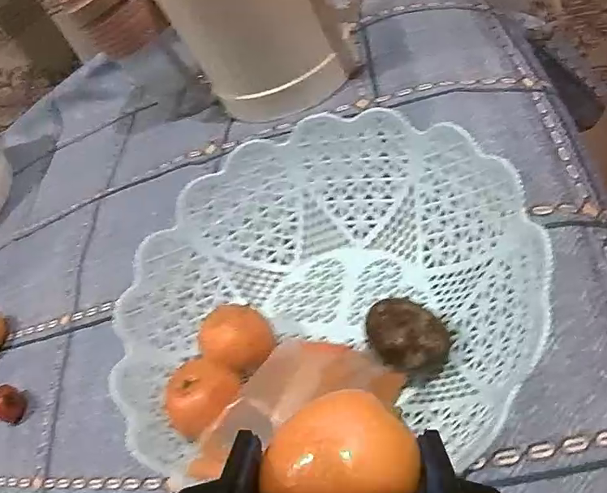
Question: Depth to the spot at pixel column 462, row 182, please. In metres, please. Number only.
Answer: 0.240

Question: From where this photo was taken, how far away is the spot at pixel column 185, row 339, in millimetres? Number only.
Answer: 270

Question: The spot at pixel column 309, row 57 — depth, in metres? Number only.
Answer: 0.367

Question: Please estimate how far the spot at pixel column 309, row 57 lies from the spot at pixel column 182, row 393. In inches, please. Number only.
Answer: 10.5

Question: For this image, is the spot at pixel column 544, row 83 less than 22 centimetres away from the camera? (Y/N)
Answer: N

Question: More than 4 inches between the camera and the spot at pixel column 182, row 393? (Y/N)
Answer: Y

